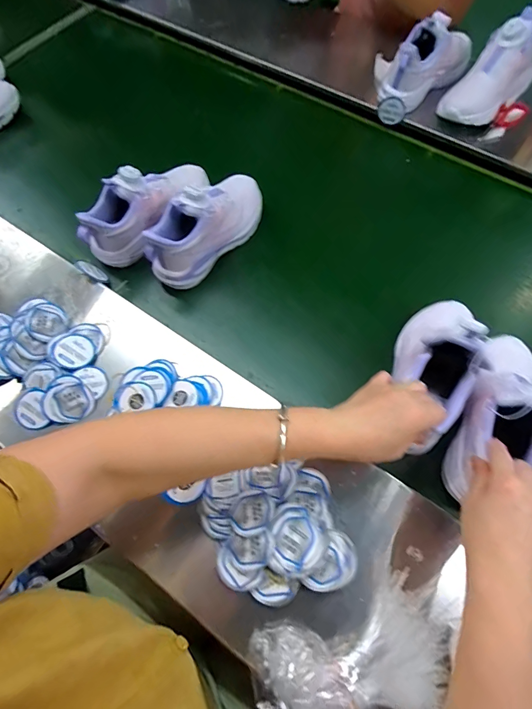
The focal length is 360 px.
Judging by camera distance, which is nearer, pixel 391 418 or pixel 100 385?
pixel 391 418

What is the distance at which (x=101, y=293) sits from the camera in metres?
0.517

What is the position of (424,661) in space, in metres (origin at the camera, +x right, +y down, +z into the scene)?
(0.146, 0.283, 0.335)

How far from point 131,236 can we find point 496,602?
22.66 inches

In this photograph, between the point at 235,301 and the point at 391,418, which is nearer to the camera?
the point at 391,418

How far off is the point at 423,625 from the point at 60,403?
45.9 cm

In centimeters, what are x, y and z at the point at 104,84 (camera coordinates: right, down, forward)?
(-34.0, -56.8, 76.6)

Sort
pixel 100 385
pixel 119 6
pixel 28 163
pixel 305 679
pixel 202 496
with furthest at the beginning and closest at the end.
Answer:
pixel 119 6 → pixel 28 163 → pixel 100 385 → pixel 202 496 → pixel 305 679

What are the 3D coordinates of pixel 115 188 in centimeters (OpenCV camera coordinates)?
(-20.1, -22.1, 48.6)

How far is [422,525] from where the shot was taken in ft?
1.332

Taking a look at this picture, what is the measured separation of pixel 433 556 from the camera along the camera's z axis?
1.282ft

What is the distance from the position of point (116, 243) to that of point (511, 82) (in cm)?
69.2

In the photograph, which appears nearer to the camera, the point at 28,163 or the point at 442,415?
the point at 442,415

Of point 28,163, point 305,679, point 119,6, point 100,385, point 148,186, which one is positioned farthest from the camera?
point 119,6

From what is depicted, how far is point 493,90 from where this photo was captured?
23.01 inches

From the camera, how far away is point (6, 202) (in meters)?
0.610

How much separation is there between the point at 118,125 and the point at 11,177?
12.00 inches

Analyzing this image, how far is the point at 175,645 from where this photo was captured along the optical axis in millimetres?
322

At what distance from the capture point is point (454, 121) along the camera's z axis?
0.608 meters

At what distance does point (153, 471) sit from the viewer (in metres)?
0.295

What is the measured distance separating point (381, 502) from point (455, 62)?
0.746 metres

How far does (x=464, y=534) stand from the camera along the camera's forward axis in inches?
12.71

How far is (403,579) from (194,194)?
51.2 cm
